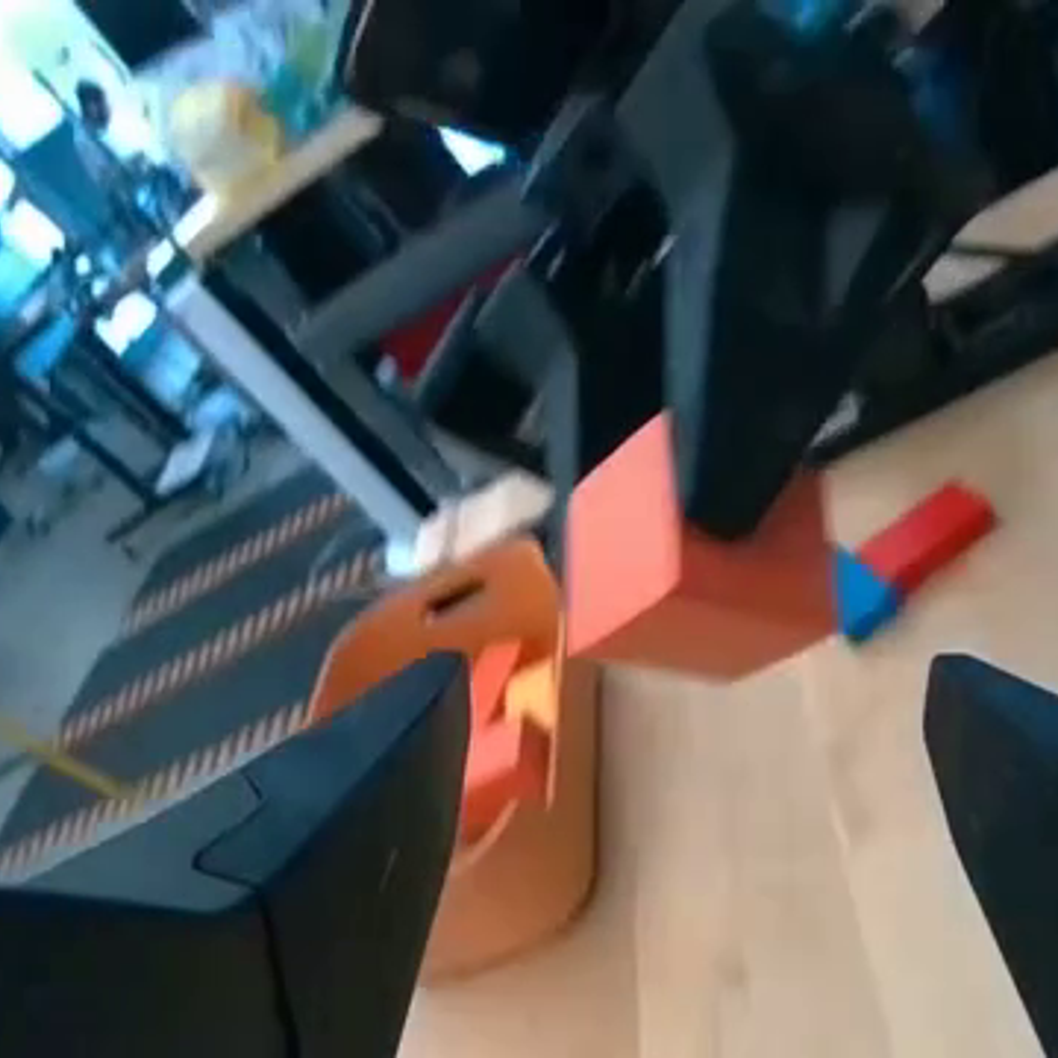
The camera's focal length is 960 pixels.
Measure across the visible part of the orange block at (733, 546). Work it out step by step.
Actual size ≈ 4.1 cm
Endpoints: (565, 546), (830, 546)
Size in the image = 830 - 565 = 265 px
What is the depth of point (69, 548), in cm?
456.0
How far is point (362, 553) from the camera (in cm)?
285.3
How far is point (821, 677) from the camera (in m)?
0.43
